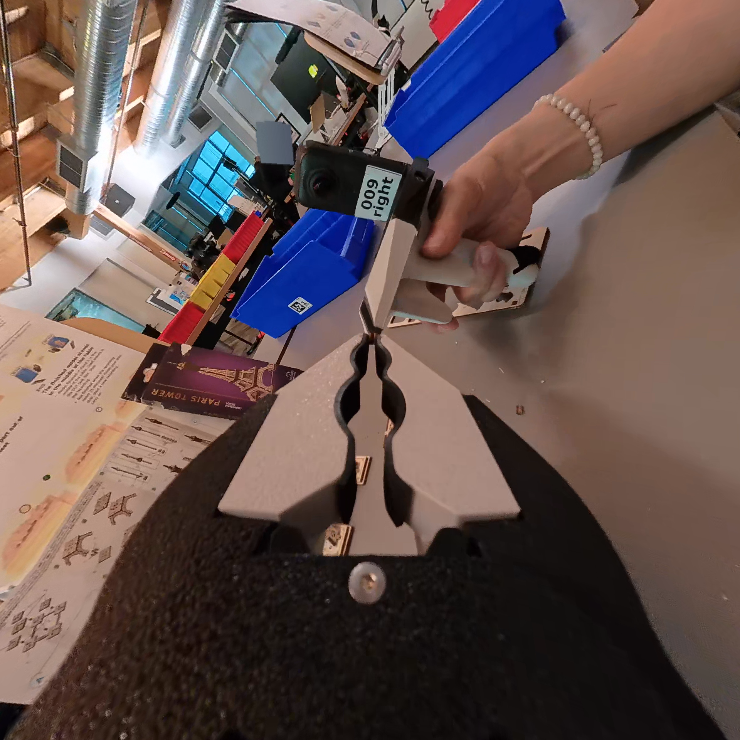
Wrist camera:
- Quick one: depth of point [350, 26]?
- 36 in
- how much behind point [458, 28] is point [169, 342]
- 41 in
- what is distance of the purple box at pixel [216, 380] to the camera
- 17 in
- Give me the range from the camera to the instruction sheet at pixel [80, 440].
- 15 in
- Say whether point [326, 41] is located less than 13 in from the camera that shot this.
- no
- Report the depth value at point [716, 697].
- 4 in
